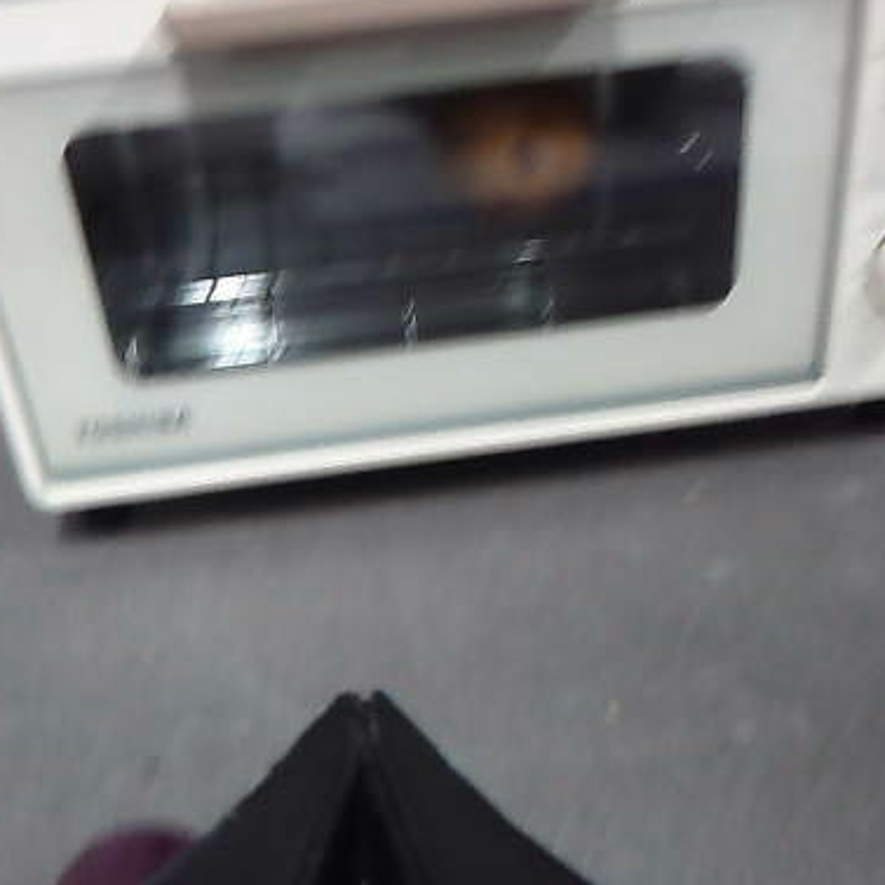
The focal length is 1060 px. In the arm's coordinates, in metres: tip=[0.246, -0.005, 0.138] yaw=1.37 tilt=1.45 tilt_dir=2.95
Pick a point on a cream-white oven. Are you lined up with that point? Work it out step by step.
Cream-white oven: at (303, 212)
Spot straight below the gripper: below the image
Error right in the image ≈ -0.018 m
Error up in the image ≈ 0.266 m
Image right, in the arm's axes = (cos(yaw), sin(yaw)) = (cos(1.37), sin(1.37)) = (0.199, 0.980)
Image up, in the arm's axes = (-sin(yaw), cos(yaw)) = (-0.980, 0.199)
Move = error right × image right + error up × image up = -0.018 × (0.199, 0.980) + 0.266 × (-0.980, 0.199) = (-0.264, 0.035) m
Target = tip + move = (0.246, -0.005) + (-0.264, 0.035) = (-0.018, 0.030) m
Distance to move = √((-0.264)² + 0.035²) = 0.266 m
Lined up (within 0.02 m)? 0.266 ≥ 0.02, so no
